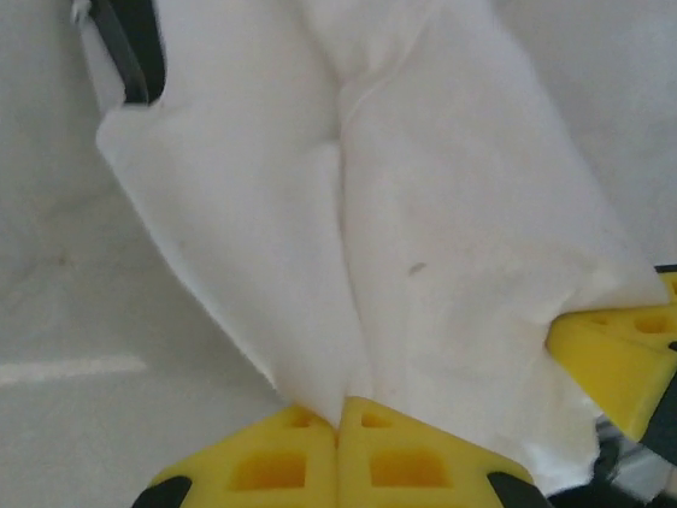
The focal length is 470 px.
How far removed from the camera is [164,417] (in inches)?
8.38

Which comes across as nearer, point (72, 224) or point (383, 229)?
point (383, 229)

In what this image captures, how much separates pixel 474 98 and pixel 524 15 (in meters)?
0.17

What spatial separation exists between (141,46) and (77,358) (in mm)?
122

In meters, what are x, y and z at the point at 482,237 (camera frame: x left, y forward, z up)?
(-0.047, 0.156, 0.005)

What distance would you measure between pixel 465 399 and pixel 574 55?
28.9cm

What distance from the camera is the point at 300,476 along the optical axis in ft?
0.24

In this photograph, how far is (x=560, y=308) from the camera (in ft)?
0.51

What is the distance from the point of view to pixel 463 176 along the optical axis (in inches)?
6.35

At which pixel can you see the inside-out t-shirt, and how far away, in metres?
(436,231), 0.157 metres

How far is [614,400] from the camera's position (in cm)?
14.4

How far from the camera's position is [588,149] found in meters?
0.37

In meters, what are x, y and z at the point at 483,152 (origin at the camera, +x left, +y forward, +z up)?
(-0.050, 0.163, 0.035)

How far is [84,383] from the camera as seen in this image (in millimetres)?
190

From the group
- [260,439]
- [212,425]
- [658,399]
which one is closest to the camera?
[260,439]

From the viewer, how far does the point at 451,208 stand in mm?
158

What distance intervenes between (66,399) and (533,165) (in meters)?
0.20

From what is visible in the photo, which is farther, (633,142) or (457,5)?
(633,142)
